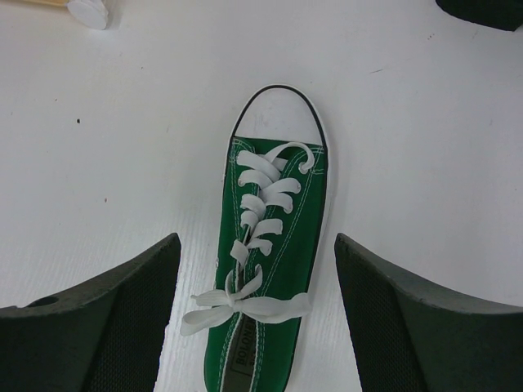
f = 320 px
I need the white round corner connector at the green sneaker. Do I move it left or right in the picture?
right
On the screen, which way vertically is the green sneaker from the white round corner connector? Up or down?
down
